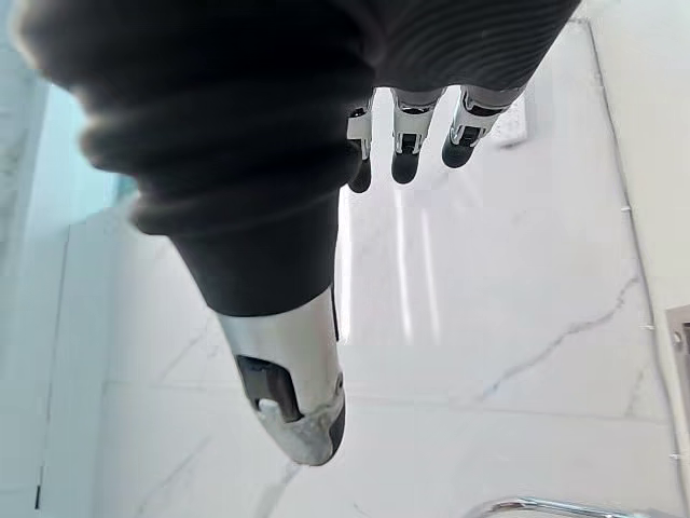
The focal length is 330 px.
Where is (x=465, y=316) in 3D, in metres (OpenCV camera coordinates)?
(0.272, 0.094, 0.689)

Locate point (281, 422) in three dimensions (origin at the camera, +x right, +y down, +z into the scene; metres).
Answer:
(-0.011, 0.030, 0.065)

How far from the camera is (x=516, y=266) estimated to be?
2.144 feet

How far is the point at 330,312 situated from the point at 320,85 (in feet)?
0.133

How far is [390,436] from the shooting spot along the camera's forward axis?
731 millimetres

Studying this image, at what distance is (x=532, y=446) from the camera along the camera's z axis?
0.605 metres

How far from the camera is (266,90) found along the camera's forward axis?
46mm

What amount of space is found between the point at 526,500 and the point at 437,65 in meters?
0.770

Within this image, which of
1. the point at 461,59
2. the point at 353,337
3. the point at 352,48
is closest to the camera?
the point at 352,48

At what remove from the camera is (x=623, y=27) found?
0.591m

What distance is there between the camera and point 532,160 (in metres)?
0.662

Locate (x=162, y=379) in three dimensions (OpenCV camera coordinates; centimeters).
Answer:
(-60.1, 36.9, 112.6)

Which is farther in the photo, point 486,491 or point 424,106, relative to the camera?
point 486,491

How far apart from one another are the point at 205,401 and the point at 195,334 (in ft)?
0.703

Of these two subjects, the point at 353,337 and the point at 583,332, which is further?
the point at 353,337

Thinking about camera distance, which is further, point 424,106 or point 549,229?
point 549,229

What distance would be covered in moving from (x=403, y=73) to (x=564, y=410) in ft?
2.336

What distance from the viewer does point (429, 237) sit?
74.8 centimetres

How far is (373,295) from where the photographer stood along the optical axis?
799 millimetres

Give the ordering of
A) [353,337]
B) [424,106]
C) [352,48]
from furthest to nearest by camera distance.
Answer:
[353,337] > [424,106] > [352,48]

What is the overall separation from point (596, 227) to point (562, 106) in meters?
0.254

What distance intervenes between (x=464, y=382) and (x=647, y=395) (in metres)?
0.289

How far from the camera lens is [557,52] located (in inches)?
26.13
